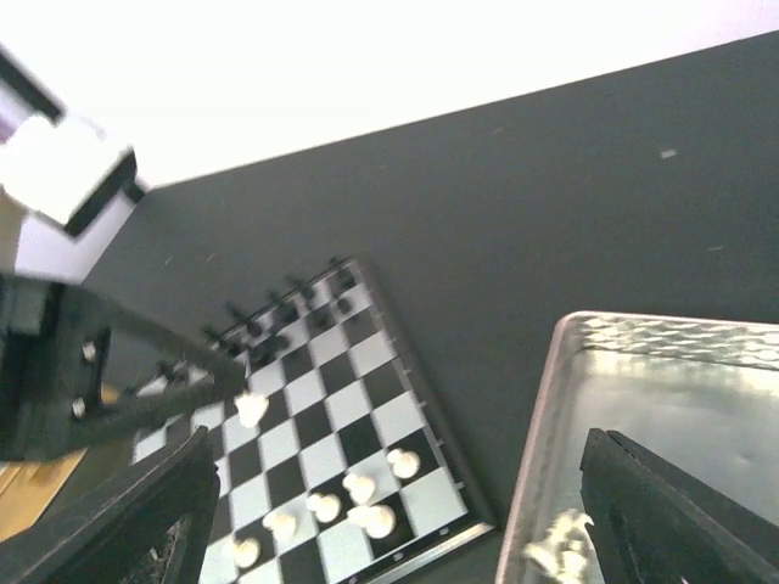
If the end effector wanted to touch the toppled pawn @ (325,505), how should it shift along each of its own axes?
left by 4.4 cm, then down by 19.1 cm, then forward by 14.8 cm
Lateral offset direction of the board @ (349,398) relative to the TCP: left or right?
left
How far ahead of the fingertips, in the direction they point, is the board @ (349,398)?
22.2 cm
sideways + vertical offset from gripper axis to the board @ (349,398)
left by 3.4 cm, then down by 16.1 cm
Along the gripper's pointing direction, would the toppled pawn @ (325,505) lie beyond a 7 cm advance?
yep
